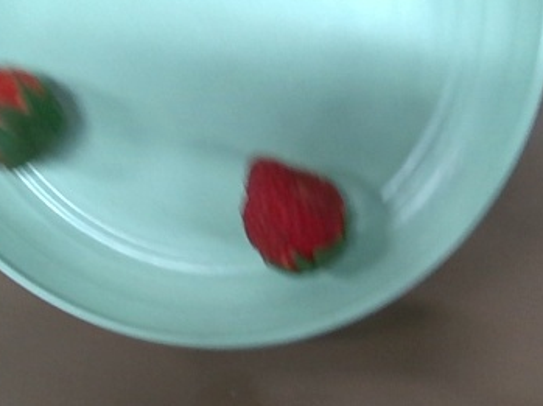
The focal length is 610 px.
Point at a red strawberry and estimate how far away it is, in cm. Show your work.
Pixel: (294, 212)
Edge pixels: (245, 203), (344, 236)
Size in pixels = √((344 - 245)² + (236 - 203)²) = 104 px
True size ≈ 3.1 cm
Distance from the camera = focal length × true size / size in pixels = 610 × 3.1 / 104 = 18.2 cm
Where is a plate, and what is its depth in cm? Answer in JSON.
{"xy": [332, 7], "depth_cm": 17.7}
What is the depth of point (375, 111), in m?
0.185
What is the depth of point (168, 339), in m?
0.197
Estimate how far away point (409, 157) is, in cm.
18.5
